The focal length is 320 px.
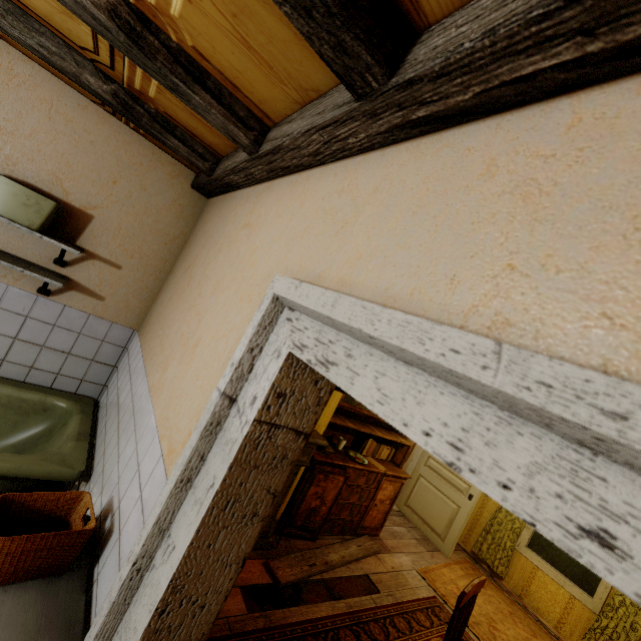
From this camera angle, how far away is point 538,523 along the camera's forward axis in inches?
14.9

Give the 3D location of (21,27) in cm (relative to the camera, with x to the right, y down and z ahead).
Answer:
(-145, -142, 156)

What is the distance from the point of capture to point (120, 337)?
279 cm

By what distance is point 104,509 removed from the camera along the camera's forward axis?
1.57m

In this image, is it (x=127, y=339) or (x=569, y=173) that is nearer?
(x=569, y=173)

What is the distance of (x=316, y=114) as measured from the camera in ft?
3.46

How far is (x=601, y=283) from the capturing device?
1.42 ft

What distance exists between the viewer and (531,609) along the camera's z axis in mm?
4598

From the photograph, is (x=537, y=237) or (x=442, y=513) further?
(x=442, y=513)

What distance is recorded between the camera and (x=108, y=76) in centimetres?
176

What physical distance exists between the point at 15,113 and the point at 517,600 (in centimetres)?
786

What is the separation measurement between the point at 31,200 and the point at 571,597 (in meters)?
7.33

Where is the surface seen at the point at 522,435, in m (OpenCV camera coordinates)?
(0.27, 0.15, 0.42)

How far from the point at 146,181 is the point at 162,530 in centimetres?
258

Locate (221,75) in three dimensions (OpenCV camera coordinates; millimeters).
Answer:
(-388, -964, 1262)

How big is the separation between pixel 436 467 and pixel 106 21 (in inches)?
247

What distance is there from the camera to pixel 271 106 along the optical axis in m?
1.29

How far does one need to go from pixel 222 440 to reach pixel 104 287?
2.31 metres

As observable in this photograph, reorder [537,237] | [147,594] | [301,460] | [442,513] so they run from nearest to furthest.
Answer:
[537,237]
[147,594]
[301,460]
[442,513]

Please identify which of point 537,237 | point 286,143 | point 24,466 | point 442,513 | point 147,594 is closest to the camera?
point 537,237

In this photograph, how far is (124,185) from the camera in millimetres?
2549

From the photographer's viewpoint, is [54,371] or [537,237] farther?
[54,371]

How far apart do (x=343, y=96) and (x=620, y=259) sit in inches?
33.3
